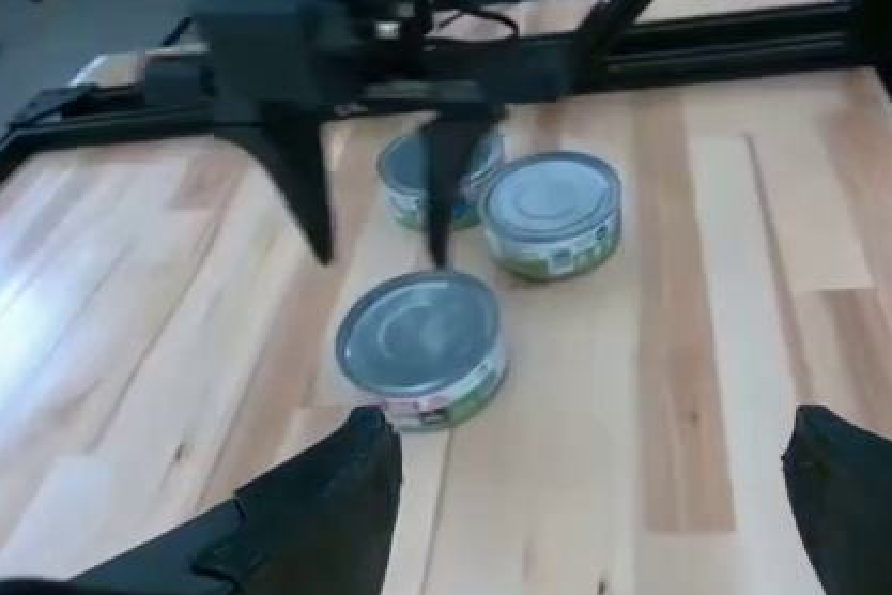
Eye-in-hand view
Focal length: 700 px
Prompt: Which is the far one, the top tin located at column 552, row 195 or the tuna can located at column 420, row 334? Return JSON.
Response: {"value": "top tin"}

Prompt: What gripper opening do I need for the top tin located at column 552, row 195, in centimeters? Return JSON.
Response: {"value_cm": 8.2}

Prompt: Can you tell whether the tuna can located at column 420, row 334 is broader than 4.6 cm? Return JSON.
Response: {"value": true}

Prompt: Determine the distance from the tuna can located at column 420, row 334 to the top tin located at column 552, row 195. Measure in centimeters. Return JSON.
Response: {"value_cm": 13.5}

